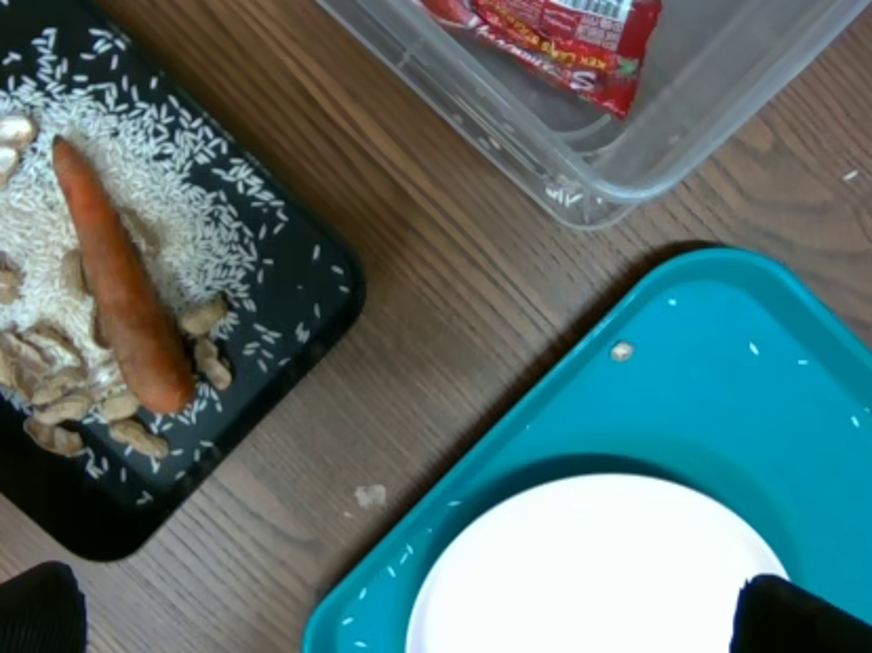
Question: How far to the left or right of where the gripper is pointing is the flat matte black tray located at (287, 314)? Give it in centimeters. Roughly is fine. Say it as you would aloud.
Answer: Six centimetres to the left

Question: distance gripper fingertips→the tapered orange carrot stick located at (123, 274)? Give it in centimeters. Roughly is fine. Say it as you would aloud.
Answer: Twenty-five centimetres

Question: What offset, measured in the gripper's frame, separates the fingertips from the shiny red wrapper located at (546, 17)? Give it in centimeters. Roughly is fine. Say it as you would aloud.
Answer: Five centimetres to the right, then eight centimetres up, then twenty-four centimetres forward

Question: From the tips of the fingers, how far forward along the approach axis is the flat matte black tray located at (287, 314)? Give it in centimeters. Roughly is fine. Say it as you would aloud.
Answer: Twenty-three centimetres

